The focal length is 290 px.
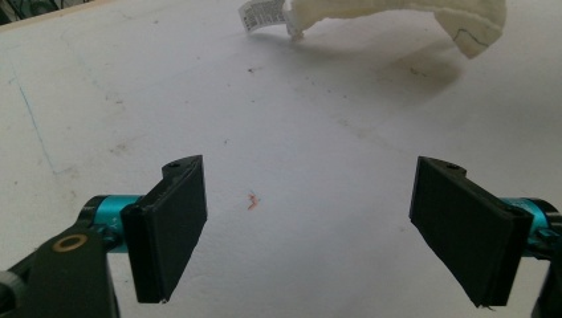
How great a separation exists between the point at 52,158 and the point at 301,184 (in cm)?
17.6

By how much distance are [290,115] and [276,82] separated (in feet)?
0.146

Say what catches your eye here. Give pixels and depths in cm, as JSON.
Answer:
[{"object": "small white label", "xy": [261, 17], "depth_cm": 29.1}]

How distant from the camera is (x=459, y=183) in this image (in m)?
0.080

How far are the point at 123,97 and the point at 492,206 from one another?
0.858ft

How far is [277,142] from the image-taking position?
0.206 m

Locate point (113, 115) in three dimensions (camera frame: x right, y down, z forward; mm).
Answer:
(-134, -35, 228)

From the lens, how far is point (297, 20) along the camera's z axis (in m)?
0.265

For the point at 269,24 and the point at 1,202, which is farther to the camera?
the point at 269,24

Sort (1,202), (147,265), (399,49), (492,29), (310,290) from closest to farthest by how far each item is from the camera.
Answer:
1. (147,265)
2. (310,290)
3. (1,202)
4. (492,29)
5. (399,49)

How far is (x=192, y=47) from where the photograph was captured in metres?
0.293

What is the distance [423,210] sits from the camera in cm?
9.6

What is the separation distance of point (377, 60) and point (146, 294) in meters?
0.268

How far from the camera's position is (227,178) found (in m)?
0.187

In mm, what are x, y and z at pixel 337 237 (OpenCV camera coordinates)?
(31, 44, 160)

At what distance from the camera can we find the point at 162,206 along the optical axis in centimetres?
7.1

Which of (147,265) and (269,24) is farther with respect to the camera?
(269,24)

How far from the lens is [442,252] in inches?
3.37
